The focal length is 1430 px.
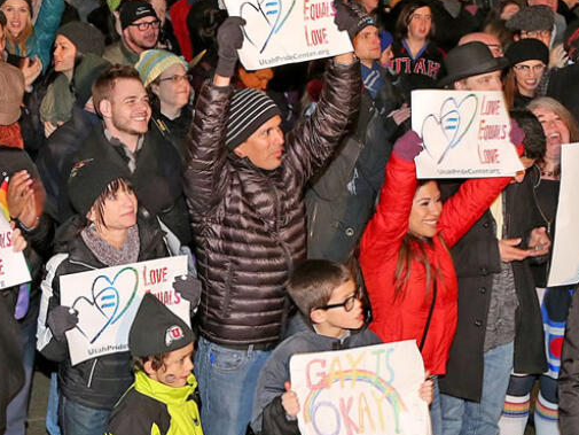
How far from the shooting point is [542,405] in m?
6.82

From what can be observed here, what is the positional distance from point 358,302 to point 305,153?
0.97m

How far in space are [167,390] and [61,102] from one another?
2947 mm

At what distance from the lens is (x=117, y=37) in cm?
925

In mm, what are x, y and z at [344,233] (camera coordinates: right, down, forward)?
(241, 70, 6297)

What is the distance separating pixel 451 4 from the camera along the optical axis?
440 inches

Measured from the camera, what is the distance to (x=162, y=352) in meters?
4.80

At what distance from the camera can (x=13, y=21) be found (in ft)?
28.5

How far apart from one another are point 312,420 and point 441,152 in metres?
1.53

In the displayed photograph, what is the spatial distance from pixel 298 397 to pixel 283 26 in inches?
64.8

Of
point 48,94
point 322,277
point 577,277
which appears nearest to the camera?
point 322,277

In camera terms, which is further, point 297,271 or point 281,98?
point 281,98

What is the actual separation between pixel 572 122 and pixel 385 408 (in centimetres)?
216

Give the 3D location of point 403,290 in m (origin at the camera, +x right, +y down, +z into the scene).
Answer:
(0.45, 0.29, 5.67)

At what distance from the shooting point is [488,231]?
6.04 meters

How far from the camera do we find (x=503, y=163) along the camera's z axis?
591 cm

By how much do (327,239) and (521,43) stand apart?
1873mm

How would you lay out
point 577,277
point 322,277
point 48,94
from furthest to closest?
point 48,94
point 577,277
point 322,277

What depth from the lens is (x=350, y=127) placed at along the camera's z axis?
582cm

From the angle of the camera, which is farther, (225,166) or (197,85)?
(197,85)

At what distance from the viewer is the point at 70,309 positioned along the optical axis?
5.12 metres

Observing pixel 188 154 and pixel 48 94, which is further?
pixel 48 94

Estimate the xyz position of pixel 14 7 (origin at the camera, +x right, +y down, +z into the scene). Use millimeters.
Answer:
(-1684, -1284, 8681)
